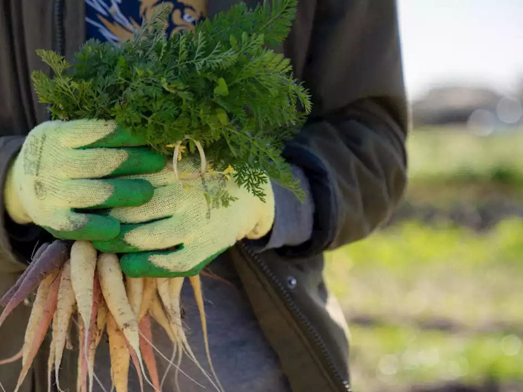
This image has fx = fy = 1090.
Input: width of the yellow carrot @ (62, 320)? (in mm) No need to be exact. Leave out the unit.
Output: 20
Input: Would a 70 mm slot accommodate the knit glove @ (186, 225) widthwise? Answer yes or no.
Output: no
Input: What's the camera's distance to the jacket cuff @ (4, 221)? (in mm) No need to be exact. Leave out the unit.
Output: 1183
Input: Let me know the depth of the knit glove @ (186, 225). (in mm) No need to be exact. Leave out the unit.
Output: 1114
